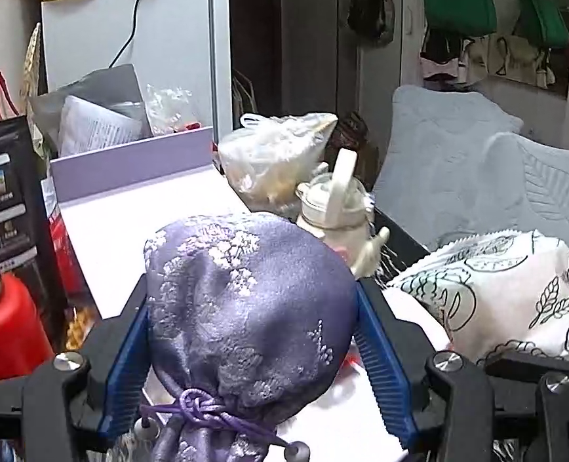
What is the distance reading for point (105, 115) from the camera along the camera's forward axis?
538 millimetres

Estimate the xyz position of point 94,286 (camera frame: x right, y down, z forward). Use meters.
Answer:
(-0.193, 0.062, 0.380)

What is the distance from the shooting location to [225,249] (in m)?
0.105

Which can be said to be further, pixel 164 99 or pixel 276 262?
pixel 164 99

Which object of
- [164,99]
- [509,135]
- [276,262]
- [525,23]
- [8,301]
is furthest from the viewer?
[525,23]

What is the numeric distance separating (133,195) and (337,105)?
9.608 ft

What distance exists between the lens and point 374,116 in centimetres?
244.5

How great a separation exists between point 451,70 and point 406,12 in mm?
373

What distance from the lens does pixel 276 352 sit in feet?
0.317

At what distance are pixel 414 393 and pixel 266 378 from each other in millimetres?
36

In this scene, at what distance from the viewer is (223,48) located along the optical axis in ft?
3.240

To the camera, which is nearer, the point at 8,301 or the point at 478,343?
the point at 478,343

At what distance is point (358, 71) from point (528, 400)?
106.36 inches

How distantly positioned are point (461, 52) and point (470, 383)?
2.152 metres

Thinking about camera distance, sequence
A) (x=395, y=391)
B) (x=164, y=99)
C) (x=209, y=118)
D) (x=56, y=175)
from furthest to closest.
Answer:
1. (x=209, y=118)
2. (x=164, y=99)
3. (x=56, y=175)
4. (x=395, y=391)

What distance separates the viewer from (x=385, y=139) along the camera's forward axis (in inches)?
92.86

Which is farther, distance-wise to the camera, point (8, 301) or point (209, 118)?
point (209, 118)

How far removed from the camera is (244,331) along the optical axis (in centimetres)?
9.5

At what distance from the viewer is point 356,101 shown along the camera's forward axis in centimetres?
267.7

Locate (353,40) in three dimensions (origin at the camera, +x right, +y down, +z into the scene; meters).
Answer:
(0.534, -1.388, 2.707)

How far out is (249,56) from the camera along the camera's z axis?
363.8cm

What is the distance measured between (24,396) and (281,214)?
531 millimetres

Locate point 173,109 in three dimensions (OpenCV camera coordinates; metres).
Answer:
(-0.219, -0.237, 0.747)
